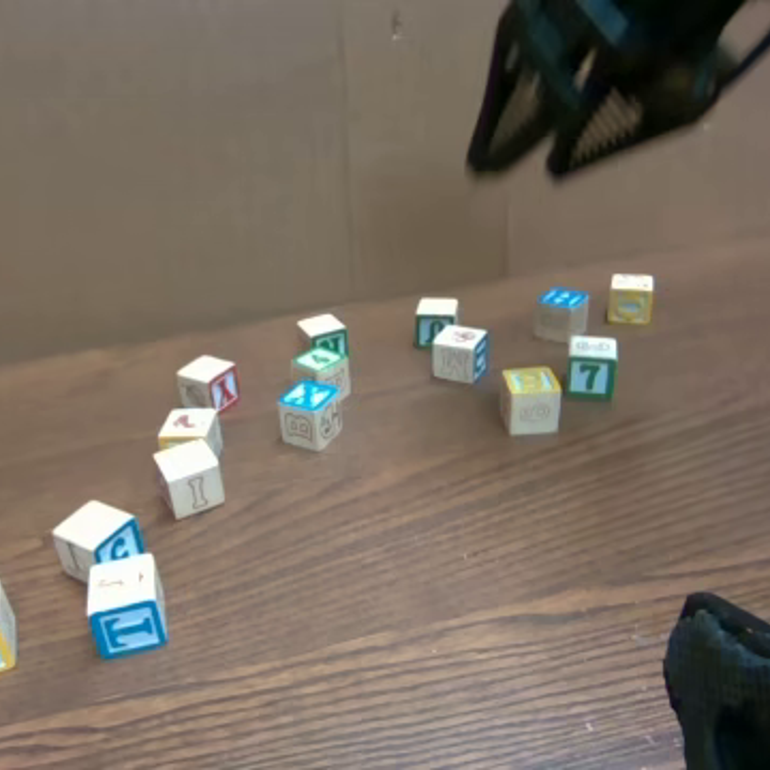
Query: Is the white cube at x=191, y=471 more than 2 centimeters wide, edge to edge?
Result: Yep
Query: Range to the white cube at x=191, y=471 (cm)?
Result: ~38.4 centimeters
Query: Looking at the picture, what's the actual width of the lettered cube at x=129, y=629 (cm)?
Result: ~3.3 centimeters
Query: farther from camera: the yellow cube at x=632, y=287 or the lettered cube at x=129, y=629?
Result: The yellow cube
